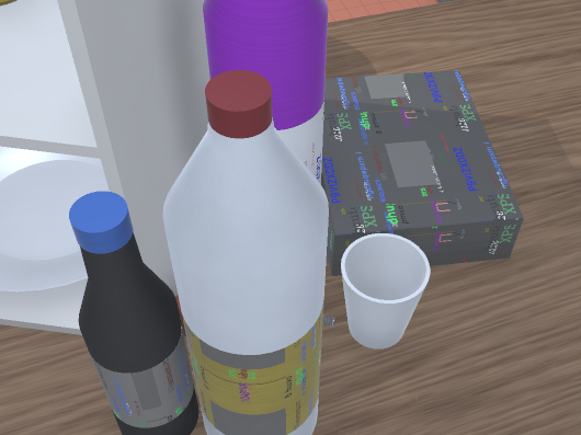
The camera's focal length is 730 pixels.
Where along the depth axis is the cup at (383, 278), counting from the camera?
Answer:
Approximately 614 mm.
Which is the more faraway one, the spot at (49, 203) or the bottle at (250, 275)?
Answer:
The more distant is the spot at (49, 203).
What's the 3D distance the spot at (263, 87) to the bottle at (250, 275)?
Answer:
That's roughly 94 mm.
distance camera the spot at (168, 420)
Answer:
Somewhere near 518 mm.
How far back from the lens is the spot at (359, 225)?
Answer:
Roughly 621 mm.
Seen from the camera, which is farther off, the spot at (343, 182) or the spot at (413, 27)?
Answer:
I think the spot at (413, 27).
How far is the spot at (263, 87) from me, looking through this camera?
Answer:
Looks like 339 mm.
